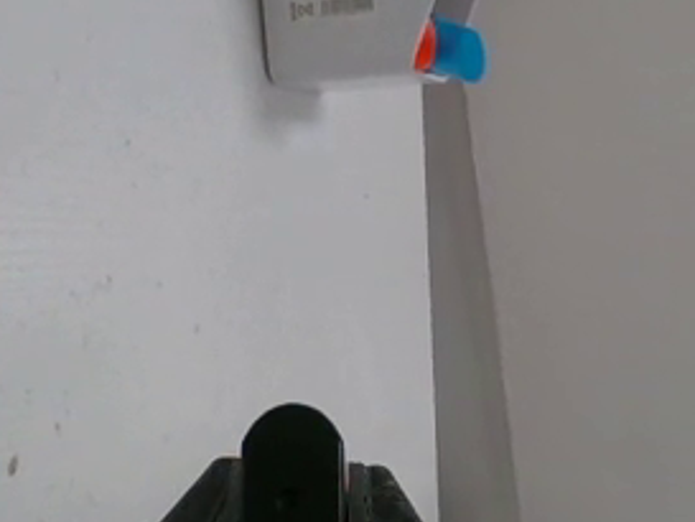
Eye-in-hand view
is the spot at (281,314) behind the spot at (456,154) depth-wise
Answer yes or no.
No.
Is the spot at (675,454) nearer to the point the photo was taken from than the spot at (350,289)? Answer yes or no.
No.
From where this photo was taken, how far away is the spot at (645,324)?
0.883 m.
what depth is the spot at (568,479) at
0.894 m.
